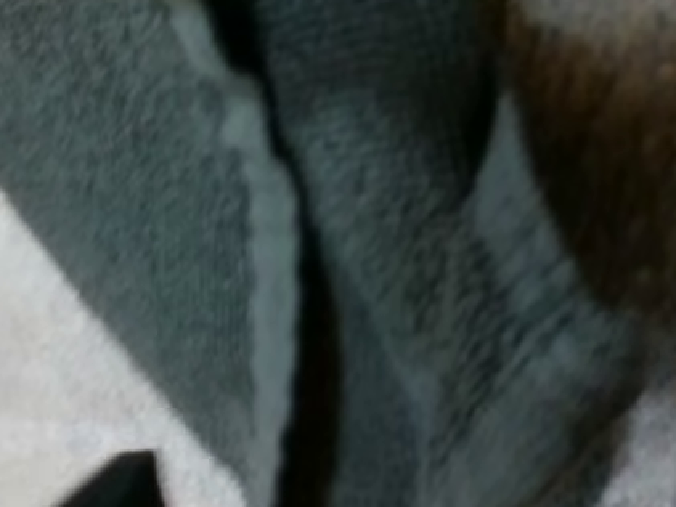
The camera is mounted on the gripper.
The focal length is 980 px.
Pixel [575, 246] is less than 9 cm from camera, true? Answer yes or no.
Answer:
No.
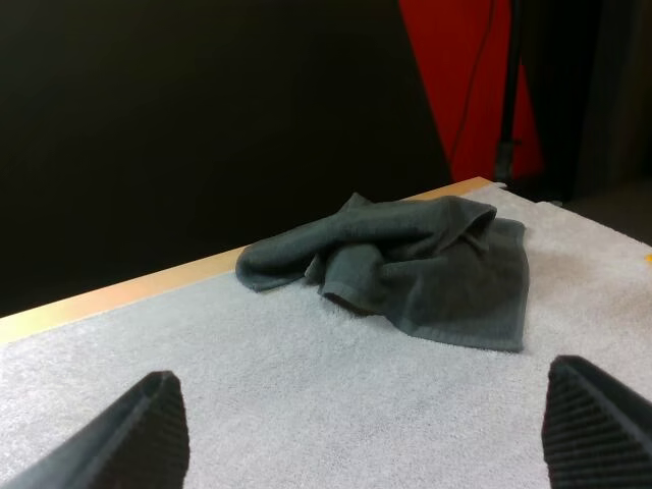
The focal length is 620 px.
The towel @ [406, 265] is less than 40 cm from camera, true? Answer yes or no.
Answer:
No.
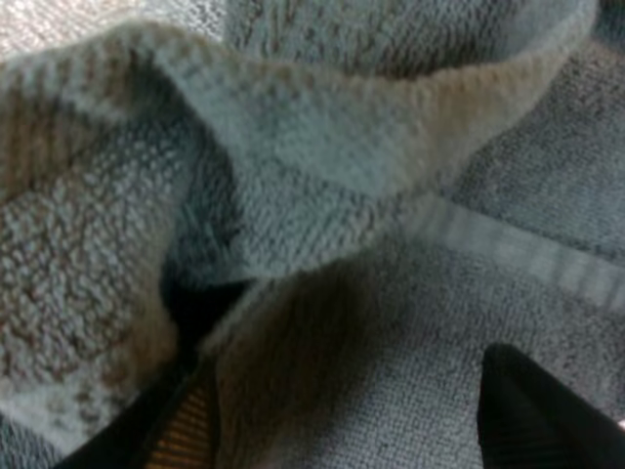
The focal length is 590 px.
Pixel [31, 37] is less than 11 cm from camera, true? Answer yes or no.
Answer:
No.
